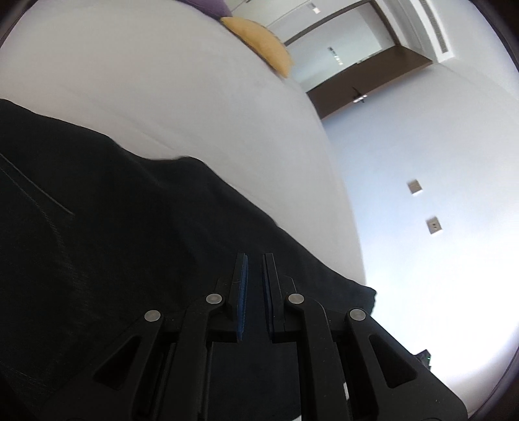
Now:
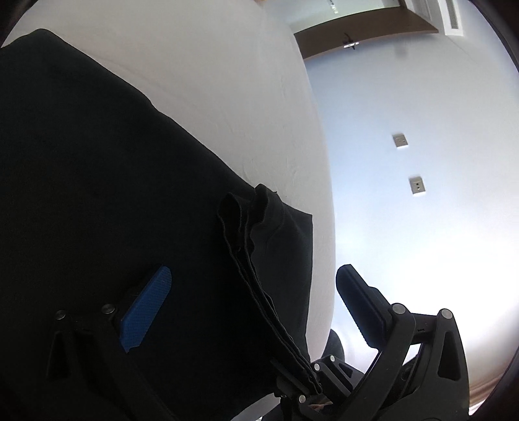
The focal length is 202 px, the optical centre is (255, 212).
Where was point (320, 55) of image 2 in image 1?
[335, 114]
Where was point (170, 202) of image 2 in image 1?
[230, 265]
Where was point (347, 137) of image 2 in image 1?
[365, 192]
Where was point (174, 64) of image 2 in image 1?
[220, 155]
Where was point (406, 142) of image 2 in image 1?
[420, 188]
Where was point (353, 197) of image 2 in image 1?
[375, 251]
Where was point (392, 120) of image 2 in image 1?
[405, 167]
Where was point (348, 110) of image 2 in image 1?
[364, 165]
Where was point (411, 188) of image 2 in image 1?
[429, 229]
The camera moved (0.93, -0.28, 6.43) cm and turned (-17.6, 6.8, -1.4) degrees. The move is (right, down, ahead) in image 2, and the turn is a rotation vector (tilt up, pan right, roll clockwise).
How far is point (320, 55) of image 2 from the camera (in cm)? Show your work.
Match in image 1: (335, 114)
Lens distortion: too large to triangulate
Estimated depth ≈ 185.6 cm
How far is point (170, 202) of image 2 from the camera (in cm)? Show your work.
Match in image 1: (230, 265)
Lens distortion: too large to triangulate
Estimated depth ≈ 12.2 cm
